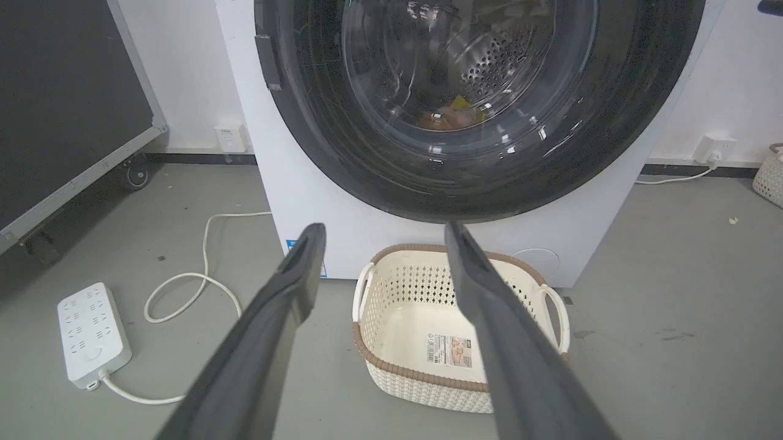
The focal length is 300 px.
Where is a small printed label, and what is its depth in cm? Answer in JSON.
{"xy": [447, 347], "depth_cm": 56.3}
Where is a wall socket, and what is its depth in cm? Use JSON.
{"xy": [716, 145], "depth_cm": 94.9}
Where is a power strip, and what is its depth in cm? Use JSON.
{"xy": [96, 349], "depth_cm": 53.9}
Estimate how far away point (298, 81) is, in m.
0.381
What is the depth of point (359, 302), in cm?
45.2
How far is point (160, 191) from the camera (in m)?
1.020
